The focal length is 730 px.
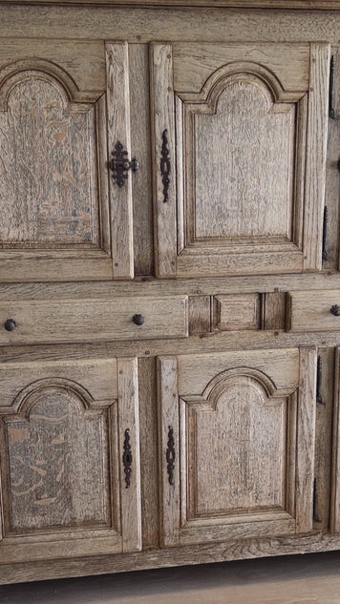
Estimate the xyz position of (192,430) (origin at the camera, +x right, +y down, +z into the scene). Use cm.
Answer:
(6, 36, 201)

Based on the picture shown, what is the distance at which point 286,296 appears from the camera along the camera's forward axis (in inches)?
79.2

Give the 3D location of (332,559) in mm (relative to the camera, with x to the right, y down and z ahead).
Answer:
(527, 835, 2292)

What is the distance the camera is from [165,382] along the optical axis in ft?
6.49

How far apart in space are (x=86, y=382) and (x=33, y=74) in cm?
79

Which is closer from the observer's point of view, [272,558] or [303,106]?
[303,106]

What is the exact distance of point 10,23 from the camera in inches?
70.9

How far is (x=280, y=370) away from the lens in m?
2.03

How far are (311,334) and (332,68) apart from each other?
0.71 metres

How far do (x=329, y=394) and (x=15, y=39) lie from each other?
1.25 meters

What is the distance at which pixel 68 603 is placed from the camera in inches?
81.8

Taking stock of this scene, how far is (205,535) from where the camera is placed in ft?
6.71

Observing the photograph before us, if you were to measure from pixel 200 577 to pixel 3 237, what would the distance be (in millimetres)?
1187

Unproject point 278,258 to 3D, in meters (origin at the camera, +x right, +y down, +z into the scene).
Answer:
(0.29, -0.12, 1.97)

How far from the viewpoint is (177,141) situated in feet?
6.21

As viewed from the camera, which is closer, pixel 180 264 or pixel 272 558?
pixel 180 264

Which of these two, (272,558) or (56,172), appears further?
(272,558)

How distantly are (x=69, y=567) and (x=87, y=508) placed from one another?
189 mm

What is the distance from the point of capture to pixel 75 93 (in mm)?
1835

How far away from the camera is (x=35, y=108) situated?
183cm

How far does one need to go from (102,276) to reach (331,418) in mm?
780
